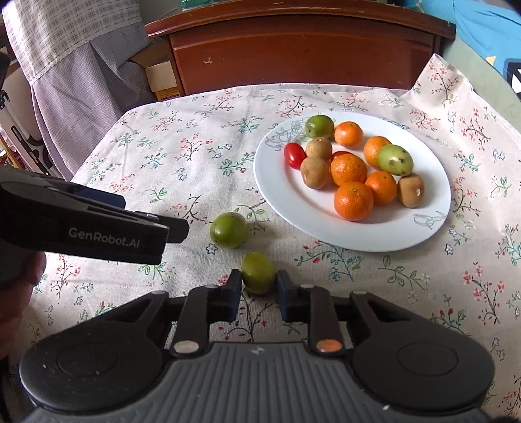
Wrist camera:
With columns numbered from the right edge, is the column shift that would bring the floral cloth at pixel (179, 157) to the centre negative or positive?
negative
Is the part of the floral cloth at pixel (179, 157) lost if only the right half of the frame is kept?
yes
